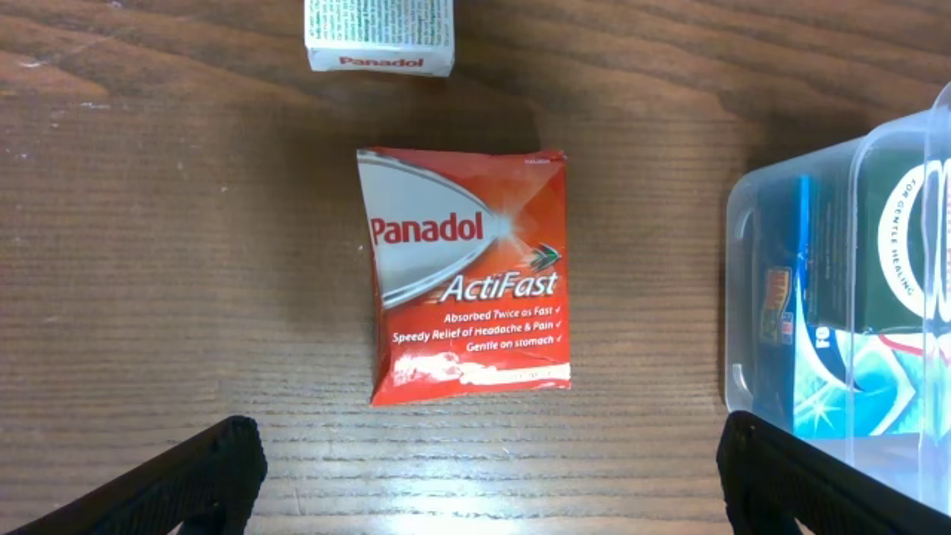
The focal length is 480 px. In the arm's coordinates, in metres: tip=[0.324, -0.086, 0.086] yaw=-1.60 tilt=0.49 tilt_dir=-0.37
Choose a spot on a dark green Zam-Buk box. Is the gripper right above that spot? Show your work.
Dark green Zam-Buk box: pixel (889, 244)
Spot straight below the gripper: (443, 374)
Offset right in the image ≈ 0.143 m
Offset up in the image ≈ 0.043 m
Image right, in the arm's axes = (cos(yaw), sin(yaw)) = (cos(-1.60), sin(-1.60)) = (-0.029, -1.000)
Image up, in the arm's axes = (-sin(yaw), cos(yaw)) = (1.000, -0.029)
Move = offset right * image right + offset up * image up = 0.143 * (-0.029, -1.000) + 0.043 * (1.000, -0.029) = (0.039, -0.144) m
Target = tip + move = (0.324, -0.086) + (0.039, -0.144) = (0.363, -0.230) m
Length of the move = sqrt(0.039^2 + (-0.144)^2) = 0.149 m
Lined up (within 0.02 m)? 0.149 >= 0.02, so no
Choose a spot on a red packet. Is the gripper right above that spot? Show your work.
Red packet: pixel (464, 208)
Spot straight below the gripper: (443, 374)
Offset right in the image ≈ 0.005 m
Offset up in the image ≈ 0.052 m
Image right, in the arm's axes = (cos(yaw), sin(yaw)) = (cos(-1.60), sin(-1.60)) = (-0.029, -1.000)
Image up, in the arm's axes = (-sin(yaw), cos(yaw)) = (1.000, -0.029)
Move = offset right * image right + offset up * image up = 0.005 * (-0.029, -1.000) + 0.052 * (1.000, -0.029) = (0.052, -0.007) m
Target = tip + move = (0.324, -0.086) + (0.052, -0.007) = (0.376, -0.093) m
Length of the move = sqrt(0.052^2 + (-0.007)^2) = 0.052 m
Lined up (within 0.02 m)? 0.052 >= 0.02, so no
